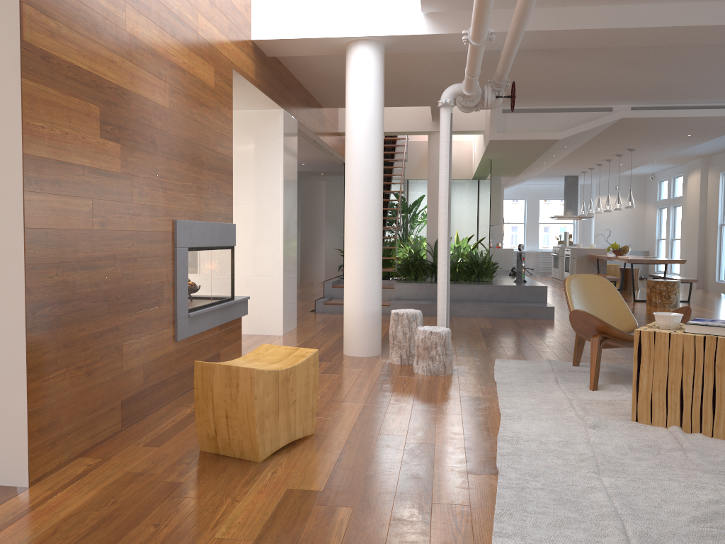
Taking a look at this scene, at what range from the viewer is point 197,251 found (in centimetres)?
413

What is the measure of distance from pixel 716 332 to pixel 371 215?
2773 millimetres

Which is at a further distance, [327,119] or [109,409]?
[327,119]

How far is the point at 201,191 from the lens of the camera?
418 cm

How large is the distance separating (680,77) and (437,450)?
5480 mm

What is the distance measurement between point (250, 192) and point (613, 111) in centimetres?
476

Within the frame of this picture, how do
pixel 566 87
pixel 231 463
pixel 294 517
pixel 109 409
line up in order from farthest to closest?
pixel 566 87 → pixel 109 409 → pixel 231 463 → pixel 294 517

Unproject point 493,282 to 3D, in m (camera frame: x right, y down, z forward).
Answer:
(1.89, 0.16, 9.04)

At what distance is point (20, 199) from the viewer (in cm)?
243

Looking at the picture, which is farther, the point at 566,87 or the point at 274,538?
the point at 566,87

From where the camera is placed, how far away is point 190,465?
275cm

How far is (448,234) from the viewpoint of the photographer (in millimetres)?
5397

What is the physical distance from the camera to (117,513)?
7.43 ft

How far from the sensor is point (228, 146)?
15.4ft

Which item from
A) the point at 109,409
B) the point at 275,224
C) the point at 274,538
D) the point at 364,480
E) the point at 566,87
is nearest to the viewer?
the point at 274,538

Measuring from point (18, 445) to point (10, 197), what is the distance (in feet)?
3.19

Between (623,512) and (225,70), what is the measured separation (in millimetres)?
3835

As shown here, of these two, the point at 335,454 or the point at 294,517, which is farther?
the point at 335,454

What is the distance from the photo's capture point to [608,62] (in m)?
6.04

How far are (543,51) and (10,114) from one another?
4660mm

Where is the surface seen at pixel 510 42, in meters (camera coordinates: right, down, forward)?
(1.04, -1.61, 4.42)

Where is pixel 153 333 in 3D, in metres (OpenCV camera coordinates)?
(-1.17, 0.34, 3.52)

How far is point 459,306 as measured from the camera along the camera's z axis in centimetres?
811
